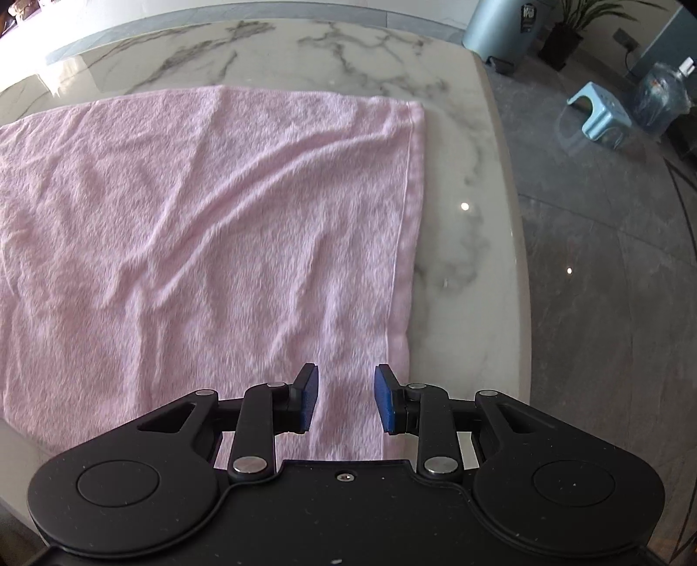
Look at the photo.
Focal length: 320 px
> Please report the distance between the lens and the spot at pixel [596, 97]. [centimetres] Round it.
Approximately 78 centimetres
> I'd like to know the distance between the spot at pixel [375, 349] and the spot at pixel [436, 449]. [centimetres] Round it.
Approximately 14 centimetres
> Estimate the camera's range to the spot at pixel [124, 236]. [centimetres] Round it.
Approximately 20 centimetres
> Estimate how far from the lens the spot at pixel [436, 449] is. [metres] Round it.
Approximately 0.06 metres
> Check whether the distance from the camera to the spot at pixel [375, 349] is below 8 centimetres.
No
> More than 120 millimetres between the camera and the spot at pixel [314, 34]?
Yes
